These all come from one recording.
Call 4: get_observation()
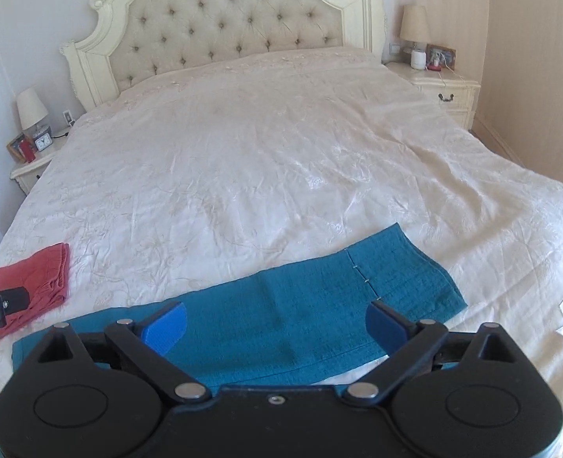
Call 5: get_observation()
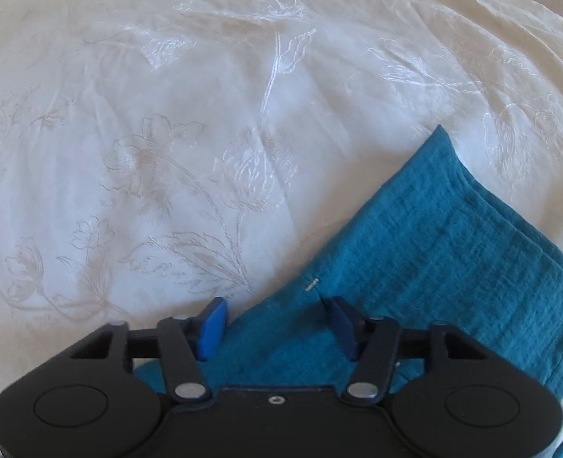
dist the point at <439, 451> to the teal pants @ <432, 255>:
11.5 centimetres
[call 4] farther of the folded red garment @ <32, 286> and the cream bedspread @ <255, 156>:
the cream bedspread
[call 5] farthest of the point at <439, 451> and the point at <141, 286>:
the point at <141, 286>
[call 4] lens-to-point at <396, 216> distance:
56.5 centimetres
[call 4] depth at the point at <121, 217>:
66.0 centimetres
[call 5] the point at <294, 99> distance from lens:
16.4 centimetres
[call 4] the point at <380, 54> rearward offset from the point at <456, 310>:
108.6 centimetres
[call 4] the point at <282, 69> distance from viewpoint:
118.0 centimetres
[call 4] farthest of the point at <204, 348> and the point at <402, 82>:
the point at <402, 82>
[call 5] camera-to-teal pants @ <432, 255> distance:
13.5 centimetres
